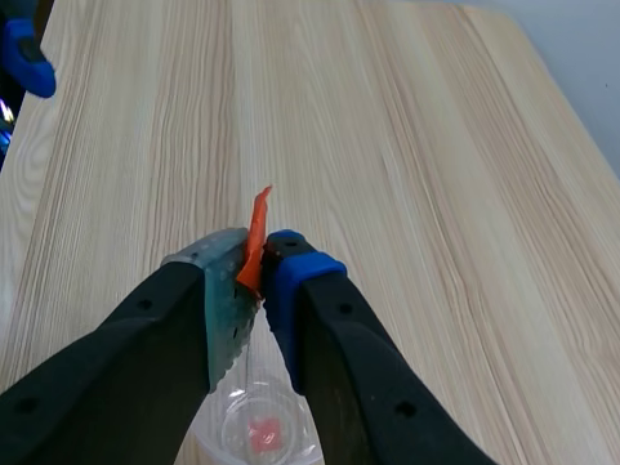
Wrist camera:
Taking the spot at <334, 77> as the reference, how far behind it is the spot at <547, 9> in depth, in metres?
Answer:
0.112
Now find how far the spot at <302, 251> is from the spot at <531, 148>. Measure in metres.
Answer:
0.493
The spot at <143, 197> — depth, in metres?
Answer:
0.426
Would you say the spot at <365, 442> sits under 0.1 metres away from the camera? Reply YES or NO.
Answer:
YES
